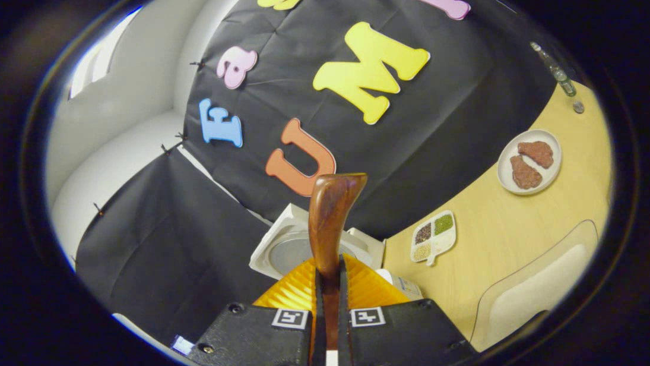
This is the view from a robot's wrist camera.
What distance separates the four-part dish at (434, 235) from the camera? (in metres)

0.487 m

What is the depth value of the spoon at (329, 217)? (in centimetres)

10.1 cm

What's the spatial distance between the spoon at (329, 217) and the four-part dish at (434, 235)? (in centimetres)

53.1 cm

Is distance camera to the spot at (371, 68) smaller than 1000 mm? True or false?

true

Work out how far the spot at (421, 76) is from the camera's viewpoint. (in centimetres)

46.7 cm

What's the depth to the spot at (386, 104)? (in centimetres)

56.9 cm

